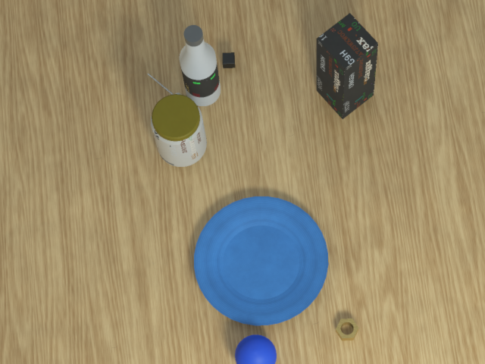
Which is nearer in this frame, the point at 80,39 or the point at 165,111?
the point at 165,111

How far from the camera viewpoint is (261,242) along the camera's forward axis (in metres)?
2.574

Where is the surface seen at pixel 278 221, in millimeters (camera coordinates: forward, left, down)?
(2580, -60, 66)

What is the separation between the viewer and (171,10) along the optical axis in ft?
8.942

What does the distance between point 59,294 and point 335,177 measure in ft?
1.634

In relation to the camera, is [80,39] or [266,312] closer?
[266,312]

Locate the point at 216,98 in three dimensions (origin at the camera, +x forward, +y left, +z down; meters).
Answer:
(2.658, 0.045, -0.143)

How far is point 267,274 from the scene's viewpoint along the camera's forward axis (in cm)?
255.5

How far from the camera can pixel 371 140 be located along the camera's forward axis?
2629 millimetres

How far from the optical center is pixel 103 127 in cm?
265.9

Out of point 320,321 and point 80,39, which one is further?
point 80,39

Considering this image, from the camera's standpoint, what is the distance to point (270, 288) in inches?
100.29

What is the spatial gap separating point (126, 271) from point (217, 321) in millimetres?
174

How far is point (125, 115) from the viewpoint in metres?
2.664

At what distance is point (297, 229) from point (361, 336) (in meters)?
0.207

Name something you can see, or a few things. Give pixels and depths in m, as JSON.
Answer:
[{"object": "plate", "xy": [261, 261], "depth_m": 2.563}, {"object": "box", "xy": [346, 65], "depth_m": 2.442}]

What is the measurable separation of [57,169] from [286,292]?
44.5 cm

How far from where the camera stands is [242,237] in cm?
257.8
